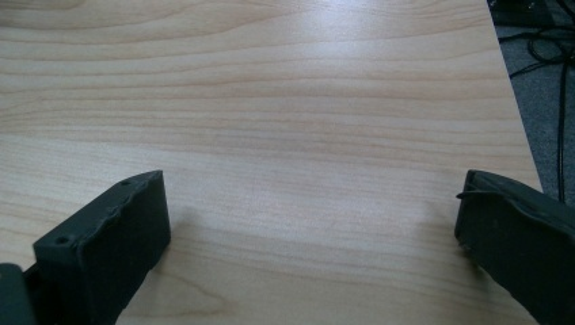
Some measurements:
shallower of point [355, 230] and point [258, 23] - Point [355, 230]
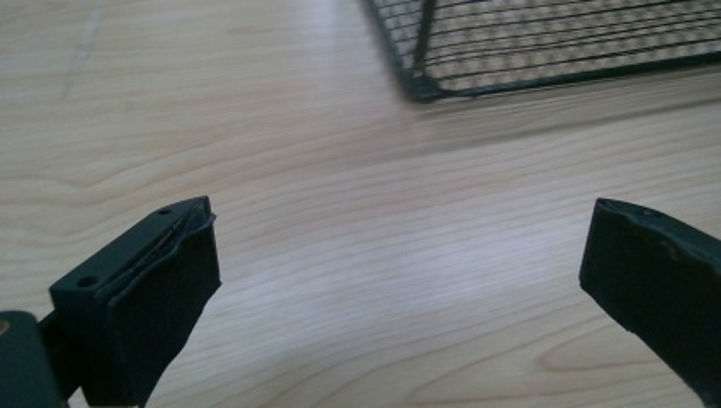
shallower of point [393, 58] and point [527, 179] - Point [527, 179]
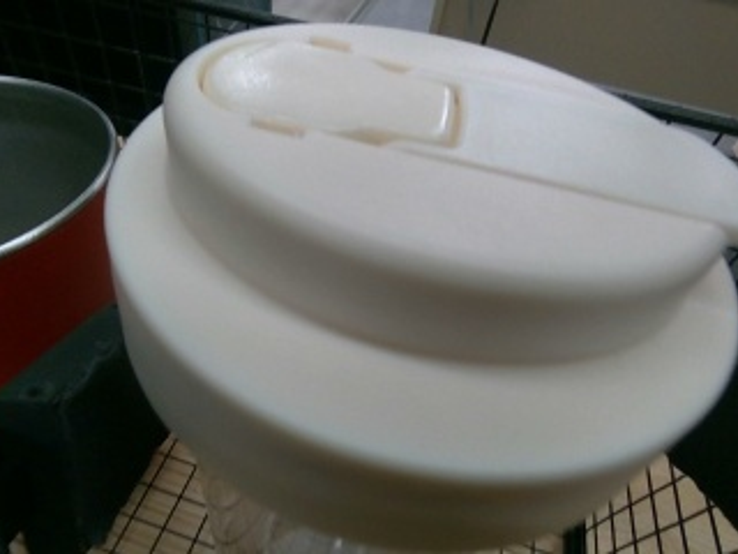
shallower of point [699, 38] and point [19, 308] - Point [19, 308]
